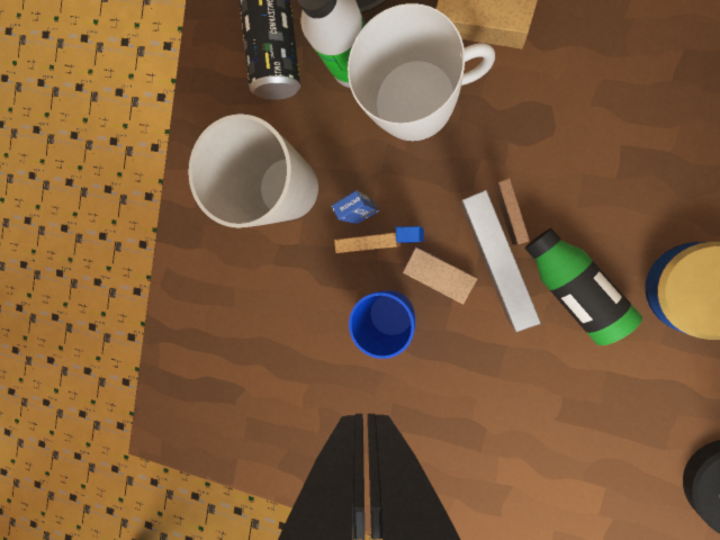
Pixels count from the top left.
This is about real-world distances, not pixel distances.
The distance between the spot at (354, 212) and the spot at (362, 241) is 4.5 cm.
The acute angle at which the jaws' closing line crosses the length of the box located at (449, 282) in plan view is 28°.
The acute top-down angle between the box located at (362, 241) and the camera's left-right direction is 6°.
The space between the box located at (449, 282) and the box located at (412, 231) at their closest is 0.5 cm.
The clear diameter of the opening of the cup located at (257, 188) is 9.0 cm.
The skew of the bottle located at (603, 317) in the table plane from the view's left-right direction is 50°.
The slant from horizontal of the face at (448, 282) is 0°.
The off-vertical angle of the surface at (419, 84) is 90°.
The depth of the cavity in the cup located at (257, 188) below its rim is 11.1 cm.
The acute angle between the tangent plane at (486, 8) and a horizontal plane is 0°.
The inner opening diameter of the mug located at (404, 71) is 9.4 cm.
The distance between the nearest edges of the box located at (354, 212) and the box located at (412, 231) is 3.3 cm.
